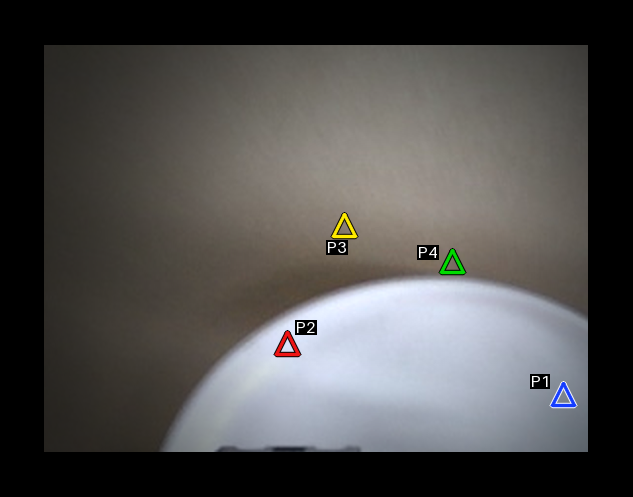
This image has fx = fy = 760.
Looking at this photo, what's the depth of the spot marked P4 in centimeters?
24.6 centimeters
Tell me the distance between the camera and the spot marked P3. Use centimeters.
24.9 centimeters
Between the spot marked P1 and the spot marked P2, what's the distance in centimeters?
9.0 centimeters
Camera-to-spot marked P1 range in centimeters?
23.7 centimeters
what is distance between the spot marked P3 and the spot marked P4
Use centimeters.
3.7 centimeters
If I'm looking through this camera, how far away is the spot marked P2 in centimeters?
24.1 centimeters
